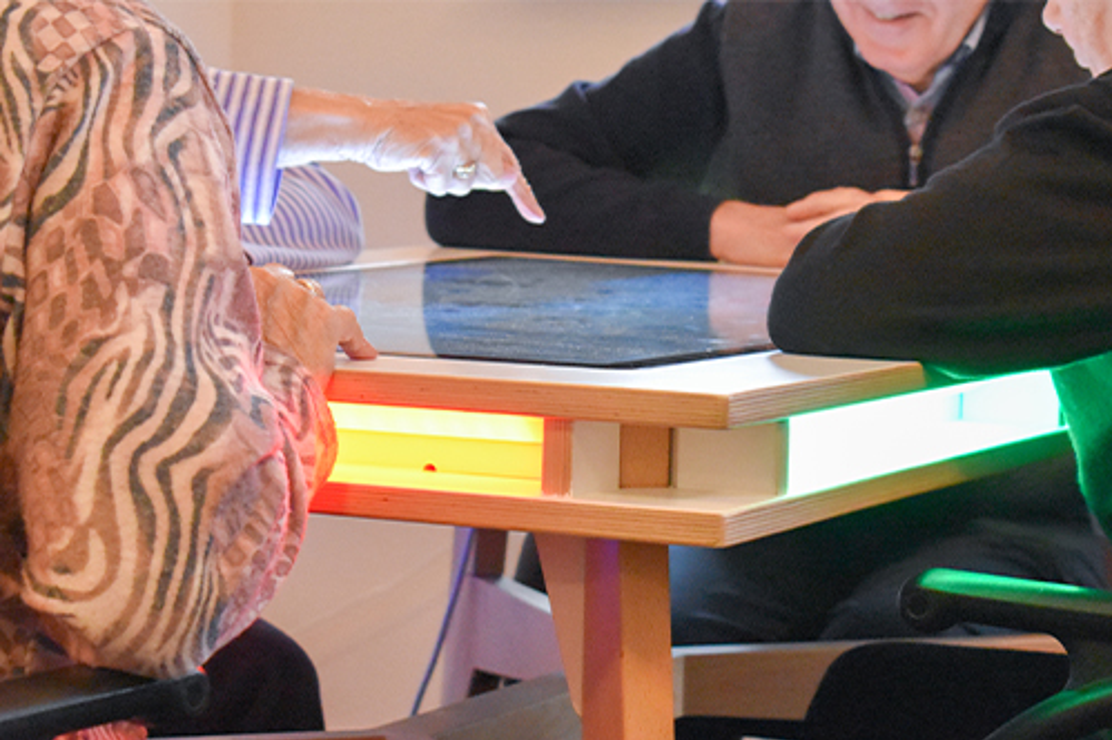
camera to the patterned sleeve distance pls
A) 7.0 ft B) 12.5 ft C) 2.2 ft D) 3.9 ft
Answer:
D) 3.9 ft
Is the striped shirt cuff out past 3 ft from the camera?
A) Yes B) No
Answer:
A) Yes
Seen from the camera, which is farther off, point (54, 560) or point (1110, 446)?
A) point (1110, 446) B) point (54, 560)
Answer:
A) point (1110, 446)
How far is point (959, 685) from where the picture was taken?
A) 5.9 ft B) 3.9 ft C) 8.9 ft
Answer:
A) 5.9 ft
What's the camera's distance to the dark tablet screen?
A) 13.9 ft B) 8.7 ft C) 3.4 ft D) 5.4 ft
Answer:
D) 5.4 ft
I'd like the distance from the camera to point (1077, 388).
A) 8.5 ft B) 5.1 ft C) 3.1 ft
Answer:
B) 5.1 ft
